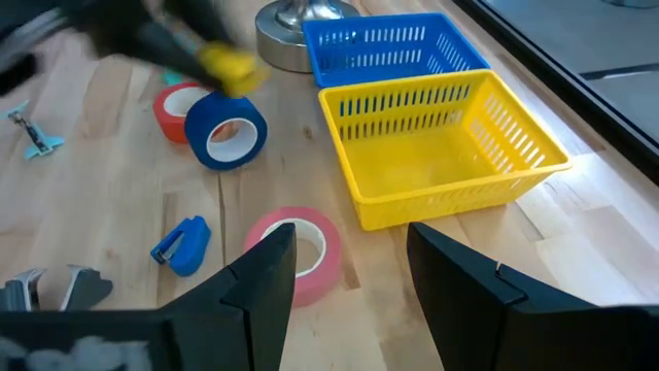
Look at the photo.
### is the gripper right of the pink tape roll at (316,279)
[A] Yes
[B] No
A

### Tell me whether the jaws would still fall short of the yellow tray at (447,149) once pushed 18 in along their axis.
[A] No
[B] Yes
A

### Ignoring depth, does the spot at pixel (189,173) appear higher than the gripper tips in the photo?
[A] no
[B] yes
B

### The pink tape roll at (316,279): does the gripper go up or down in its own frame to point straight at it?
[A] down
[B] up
A

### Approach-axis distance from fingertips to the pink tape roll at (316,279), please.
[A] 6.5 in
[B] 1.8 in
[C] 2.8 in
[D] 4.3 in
C

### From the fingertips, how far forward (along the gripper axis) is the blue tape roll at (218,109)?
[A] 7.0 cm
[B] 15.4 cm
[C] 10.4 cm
B

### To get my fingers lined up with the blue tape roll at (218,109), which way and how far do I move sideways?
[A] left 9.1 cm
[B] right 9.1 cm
A

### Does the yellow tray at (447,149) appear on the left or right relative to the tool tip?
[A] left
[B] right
B

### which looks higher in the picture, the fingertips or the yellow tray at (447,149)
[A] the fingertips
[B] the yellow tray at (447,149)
B

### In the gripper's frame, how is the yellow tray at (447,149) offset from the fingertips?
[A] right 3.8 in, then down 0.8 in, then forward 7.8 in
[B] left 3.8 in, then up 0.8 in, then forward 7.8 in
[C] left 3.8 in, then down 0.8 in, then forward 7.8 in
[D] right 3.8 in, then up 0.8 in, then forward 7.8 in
A

